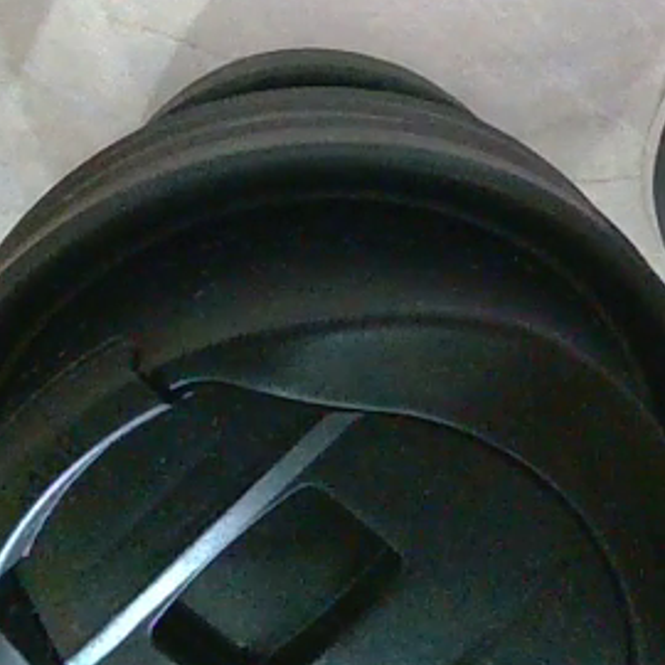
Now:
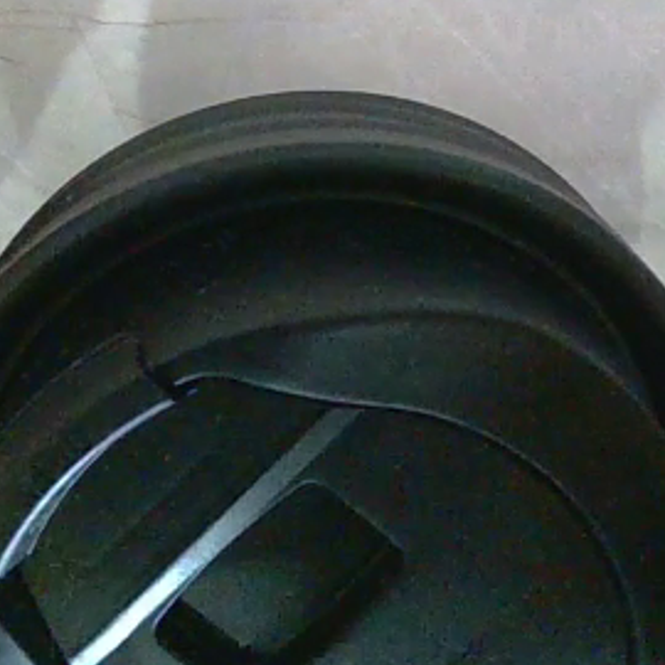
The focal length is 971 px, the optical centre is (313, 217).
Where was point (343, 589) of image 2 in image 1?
moved
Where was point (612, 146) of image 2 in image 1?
[560, 43]
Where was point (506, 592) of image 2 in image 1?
moved
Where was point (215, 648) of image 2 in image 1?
moved
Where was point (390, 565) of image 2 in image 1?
moved
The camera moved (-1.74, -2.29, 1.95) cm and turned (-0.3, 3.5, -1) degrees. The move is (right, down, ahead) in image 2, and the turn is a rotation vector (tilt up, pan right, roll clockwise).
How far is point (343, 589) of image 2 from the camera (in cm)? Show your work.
Same point in image 1: it moved, so can't triangulate
Estimated depth ~ 7.9 cm
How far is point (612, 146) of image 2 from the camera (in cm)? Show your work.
Same point in image 1: (560, 43)
Lens distortion: small
Corrected for the turn = (560, 43) rotated by (0.3, -3.5, 1) degrees = (501, 44)
Disparity in x = 501 - 612 = -111 px
Pixels from centre = 501 - 313 = 188 px
Depth = (focal length * move right - pixels from centre * move ahead) / disparity = (971 * (-1.74) - 188 * 1.95) / (-111) = (-1689.54 - 366.6) / (-111) = -2056.14 / (-111) = 18.5 cm
